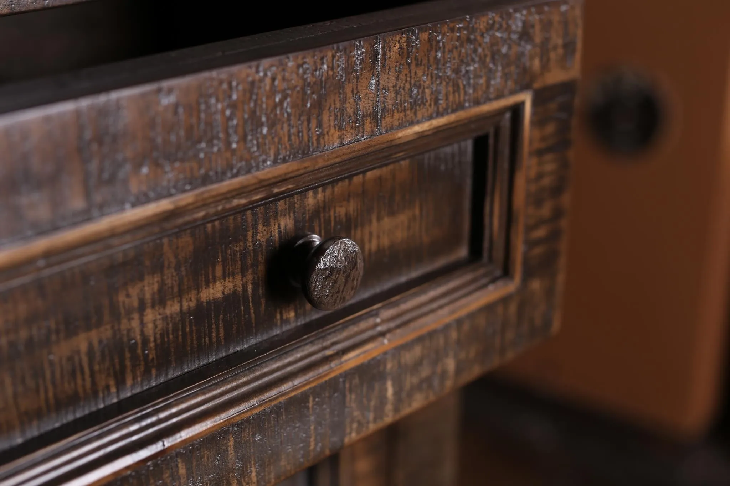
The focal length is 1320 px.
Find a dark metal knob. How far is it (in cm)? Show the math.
Position in the image: (328, 270)
Opposite edges: (315, 234), (339, 307)
Size in pixels = sqrt((339 - 315)^2 + (307 - 234)^2) = 77 px
Real size ≈ 3.2 cm
Depth = focal length * real size / size in pixels = 1320 * 3.2 / 77 = 54.9 cm
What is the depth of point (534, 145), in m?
0.62
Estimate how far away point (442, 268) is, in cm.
61.5
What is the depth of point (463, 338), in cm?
61.8
